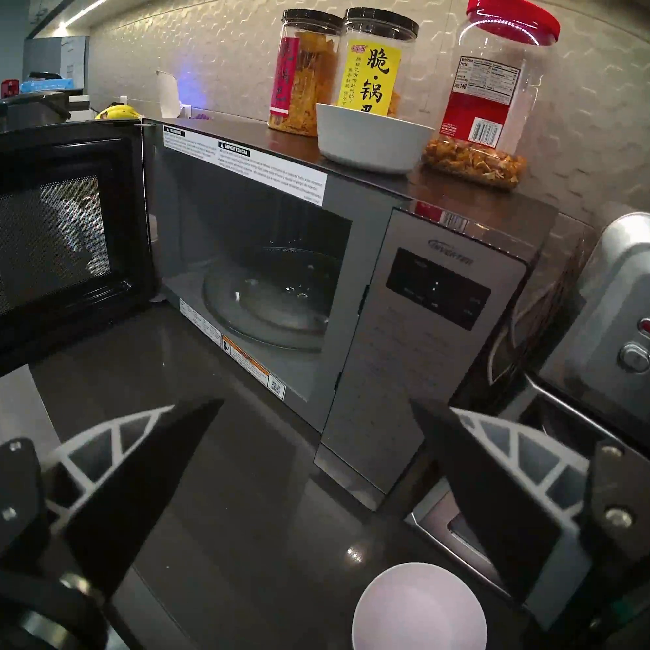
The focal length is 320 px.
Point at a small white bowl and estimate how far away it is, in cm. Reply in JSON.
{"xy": [366, 141], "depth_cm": 26.2}
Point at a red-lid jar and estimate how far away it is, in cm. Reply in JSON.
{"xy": [506, 37], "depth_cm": 29.1}
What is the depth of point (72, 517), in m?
0.052
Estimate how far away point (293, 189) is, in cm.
28.6
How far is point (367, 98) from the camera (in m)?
0.367
